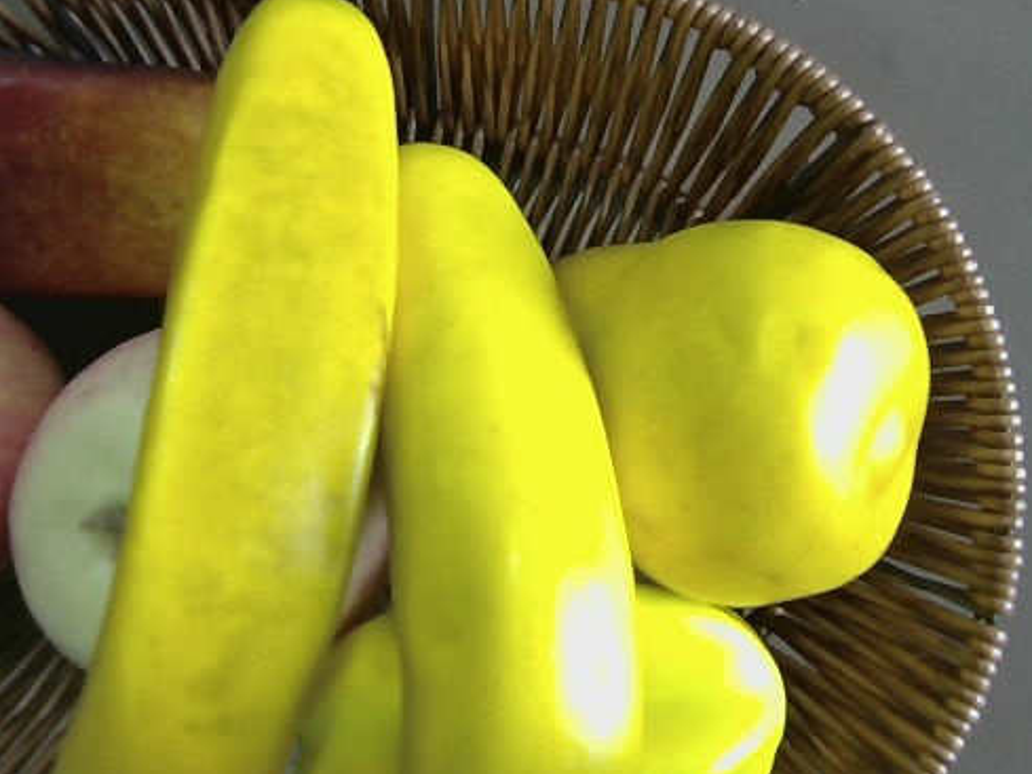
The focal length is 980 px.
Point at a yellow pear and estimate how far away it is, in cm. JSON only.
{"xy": [758, 359], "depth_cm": 17.3}
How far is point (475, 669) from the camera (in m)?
0.146
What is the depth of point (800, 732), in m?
0.221
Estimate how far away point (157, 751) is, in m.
0.143
